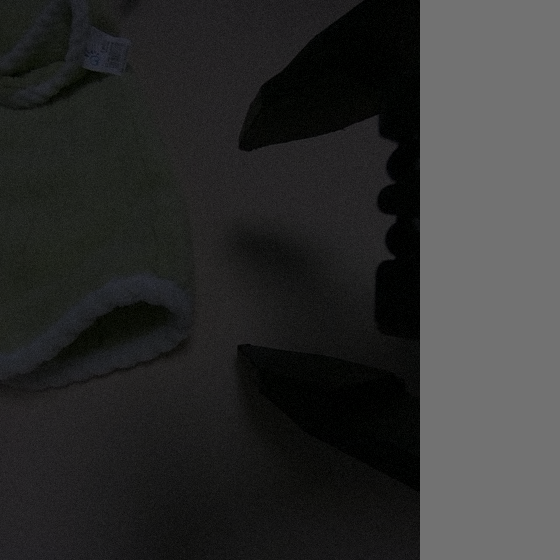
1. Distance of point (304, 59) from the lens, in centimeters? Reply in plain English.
Looks like 7.8 centimetres.
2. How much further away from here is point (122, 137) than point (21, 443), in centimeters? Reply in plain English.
Approximately 4.1 centimetres.
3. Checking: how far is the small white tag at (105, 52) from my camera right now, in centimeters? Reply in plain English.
The camera is 18.2 centimetres from the small white tag at (105, 52).
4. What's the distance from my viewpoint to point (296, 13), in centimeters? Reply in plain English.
26.9 centimetres, roughly.
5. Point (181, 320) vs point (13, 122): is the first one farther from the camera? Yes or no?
No
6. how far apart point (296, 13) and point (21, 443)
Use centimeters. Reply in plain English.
Close to 33.3 centimetres.
